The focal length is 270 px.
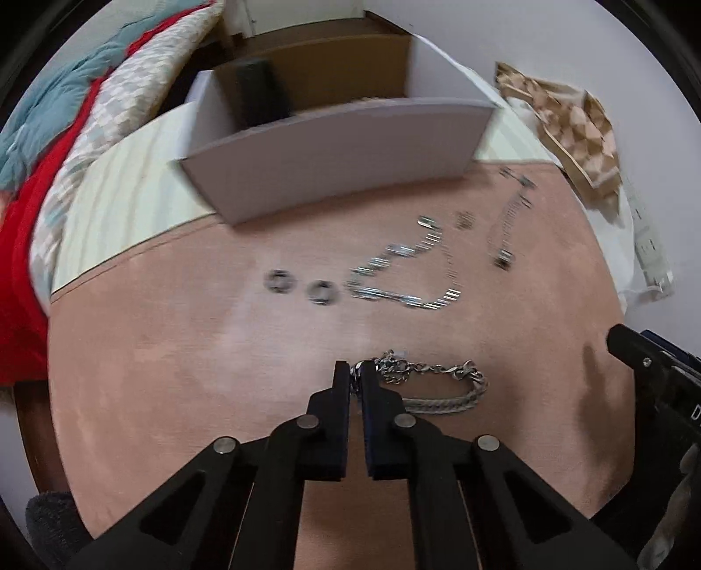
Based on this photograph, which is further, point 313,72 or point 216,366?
point 313,72

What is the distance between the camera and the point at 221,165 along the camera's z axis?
111 mm

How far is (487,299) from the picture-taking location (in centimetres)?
14.9

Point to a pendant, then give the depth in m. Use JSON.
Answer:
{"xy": [510, 220], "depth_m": 0.164}

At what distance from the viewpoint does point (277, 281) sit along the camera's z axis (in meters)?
0.154

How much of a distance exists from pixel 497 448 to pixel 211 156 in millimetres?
162

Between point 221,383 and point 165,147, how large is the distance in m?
0.248

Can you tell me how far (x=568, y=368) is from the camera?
135 millimetres

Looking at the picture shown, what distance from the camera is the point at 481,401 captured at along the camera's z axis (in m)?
0.133

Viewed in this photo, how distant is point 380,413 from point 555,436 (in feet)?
0.466

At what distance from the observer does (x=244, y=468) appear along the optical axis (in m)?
0.062

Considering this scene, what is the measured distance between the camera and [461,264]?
15.5 centimetres

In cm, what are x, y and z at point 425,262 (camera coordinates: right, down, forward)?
(4.4, -2.1, 15.6)

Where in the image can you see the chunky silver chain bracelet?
[443, 386]

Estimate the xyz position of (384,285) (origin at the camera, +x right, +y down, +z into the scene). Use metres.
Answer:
(0.018, -0.007, 0.152)

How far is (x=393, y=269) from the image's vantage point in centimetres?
15.5

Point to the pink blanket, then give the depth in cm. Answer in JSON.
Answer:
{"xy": [218, 360], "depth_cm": 14.2}

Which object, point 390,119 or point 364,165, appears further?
point 364,165

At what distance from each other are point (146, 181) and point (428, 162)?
25.1cm

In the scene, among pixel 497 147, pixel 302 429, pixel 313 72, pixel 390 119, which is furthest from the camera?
pixel 497 147

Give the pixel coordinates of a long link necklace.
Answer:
(366, 293)

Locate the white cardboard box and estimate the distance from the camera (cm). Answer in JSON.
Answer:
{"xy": [337, 152], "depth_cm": 12.8}
